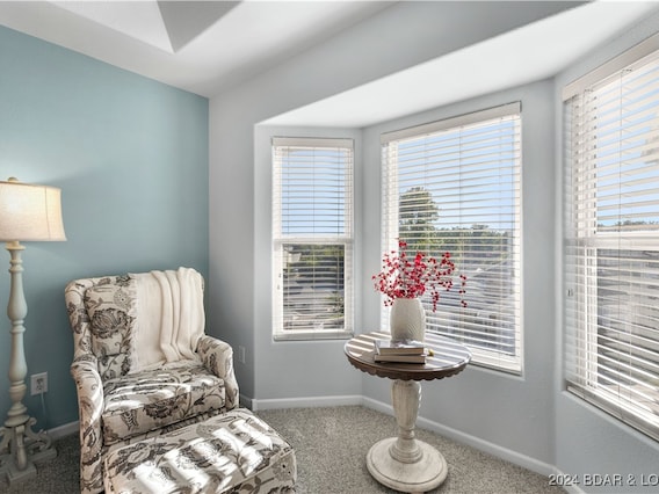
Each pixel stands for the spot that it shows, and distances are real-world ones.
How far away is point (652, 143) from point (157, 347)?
283 centimetres

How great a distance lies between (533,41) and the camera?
1.49 metres

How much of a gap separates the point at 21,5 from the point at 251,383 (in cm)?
268

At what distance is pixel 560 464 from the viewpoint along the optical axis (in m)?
1.73

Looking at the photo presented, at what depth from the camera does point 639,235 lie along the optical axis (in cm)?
137

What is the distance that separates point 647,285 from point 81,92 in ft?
11.0

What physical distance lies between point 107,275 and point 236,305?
0.92 m

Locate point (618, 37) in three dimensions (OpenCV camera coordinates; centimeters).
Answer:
(125, -91, 142)

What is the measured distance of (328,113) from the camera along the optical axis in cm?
241

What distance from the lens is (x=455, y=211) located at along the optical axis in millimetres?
2203

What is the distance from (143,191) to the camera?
2.66 meters

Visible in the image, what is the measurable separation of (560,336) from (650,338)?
1.51ft

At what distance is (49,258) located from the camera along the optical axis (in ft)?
7.39

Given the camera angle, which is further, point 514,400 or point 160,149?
point 160,149

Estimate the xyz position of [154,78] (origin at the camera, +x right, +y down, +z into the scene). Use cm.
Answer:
(-134, -130, 268)

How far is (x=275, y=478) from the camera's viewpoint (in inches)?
54.4

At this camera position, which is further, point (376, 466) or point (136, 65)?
point (136, 65)

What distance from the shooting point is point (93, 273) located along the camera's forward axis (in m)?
2.44

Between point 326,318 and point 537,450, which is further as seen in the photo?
point 326,318

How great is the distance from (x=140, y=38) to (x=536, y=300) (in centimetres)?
283

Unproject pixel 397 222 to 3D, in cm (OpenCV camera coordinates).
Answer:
(51, -19, 253)
